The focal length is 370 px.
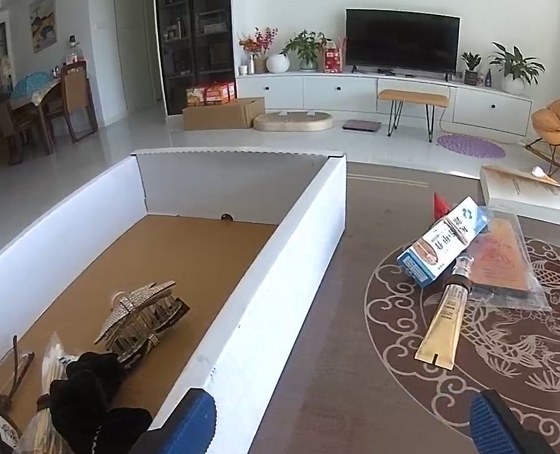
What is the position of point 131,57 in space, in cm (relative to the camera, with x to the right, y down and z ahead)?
(-201.4, -230.9, 426.0)

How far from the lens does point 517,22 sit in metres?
2.120

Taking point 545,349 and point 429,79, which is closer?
point 545,349

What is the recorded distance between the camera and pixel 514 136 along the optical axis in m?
2.409

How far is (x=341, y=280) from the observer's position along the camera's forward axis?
1.267 feet

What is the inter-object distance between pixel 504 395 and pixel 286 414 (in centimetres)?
17.9

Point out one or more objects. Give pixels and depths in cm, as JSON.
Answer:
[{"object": "silver hair clip", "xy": [142, 315], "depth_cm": 30.7}, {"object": "cream tube", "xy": [444, 327], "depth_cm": 29.4}, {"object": "white box", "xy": [289, 264], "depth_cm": 27.6}]

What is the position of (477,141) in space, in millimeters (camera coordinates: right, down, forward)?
(1423, -696, 2427)

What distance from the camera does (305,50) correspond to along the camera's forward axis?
113.80 inches

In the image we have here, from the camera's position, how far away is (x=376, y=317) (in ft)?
1.089

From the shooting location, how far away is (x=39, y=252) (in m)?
0.385

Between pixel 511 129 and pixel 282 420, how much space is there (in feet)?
9.626

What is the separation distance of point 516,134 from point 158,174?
110.22 inches

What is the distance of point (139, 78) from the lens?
4.445m

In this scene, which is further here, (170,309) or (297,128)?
(297,128)

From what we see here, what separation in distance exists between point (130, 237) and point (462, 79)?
2.863 metres

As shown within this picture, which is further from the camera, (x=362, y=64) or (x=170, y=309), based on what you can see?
(x=362, y=64)

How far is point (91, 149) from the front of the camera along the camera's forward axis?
3.366 meters
